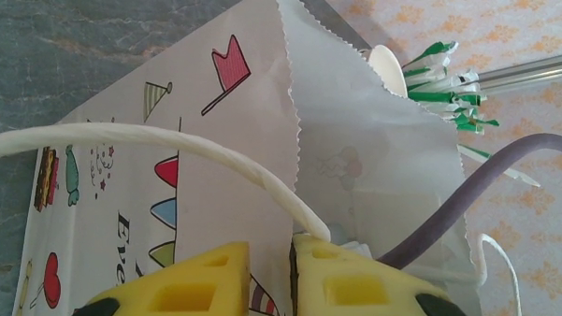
- approach-axis distance from the fingertips to the paper bag at (119, 211): 55 mm
- the paper bag at (119, 211) lateral side relative to the gripper: left
